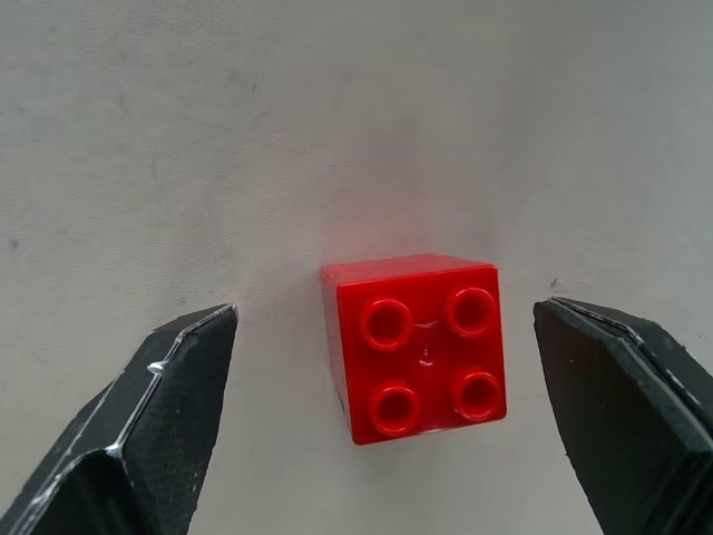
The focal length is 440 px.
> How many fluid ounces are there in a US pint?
There are 16 US fluid ounces in a US pint.
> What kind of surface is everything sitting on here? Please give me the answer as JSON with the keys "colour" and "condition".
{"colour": "light grey", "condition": "plain, with faint smudges and marks"}
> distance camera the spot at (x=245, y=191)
4.2 in.
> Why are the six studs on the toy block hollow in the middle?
The block actually has four studs, not six, and the photo doesn't show why they're hollow.
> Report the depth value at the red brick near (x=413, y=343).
3.5 in.
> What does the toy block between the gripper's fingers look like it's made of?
It looks like it's made of shiny, hard plastic.
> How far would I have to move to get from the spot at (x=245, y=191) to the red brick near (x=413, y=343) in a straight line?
2.2 in.
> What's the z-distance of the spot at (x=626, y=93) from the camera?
4.9 in.
